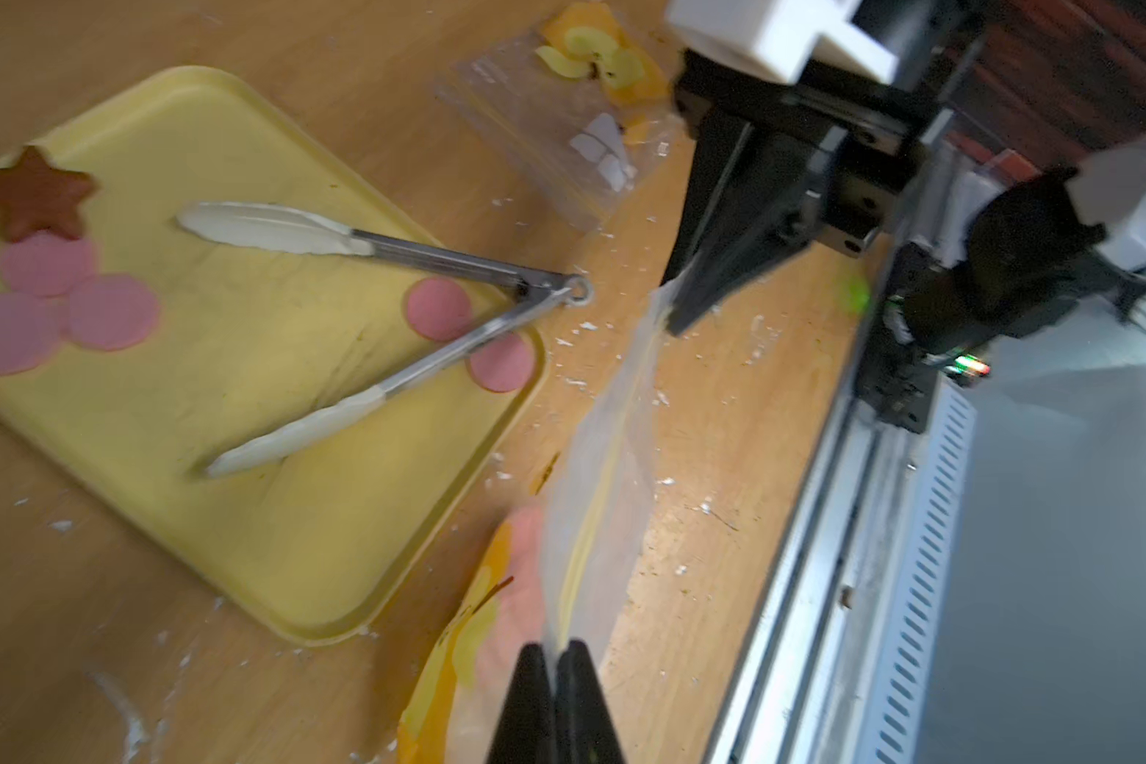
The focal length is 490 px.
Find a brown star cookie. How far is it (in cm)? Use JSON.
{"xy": [34, 193], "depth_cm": 26.9}
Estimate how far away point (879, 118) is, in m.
0.18
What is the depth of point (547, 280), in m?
0.34
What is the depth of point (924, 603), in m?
0.37
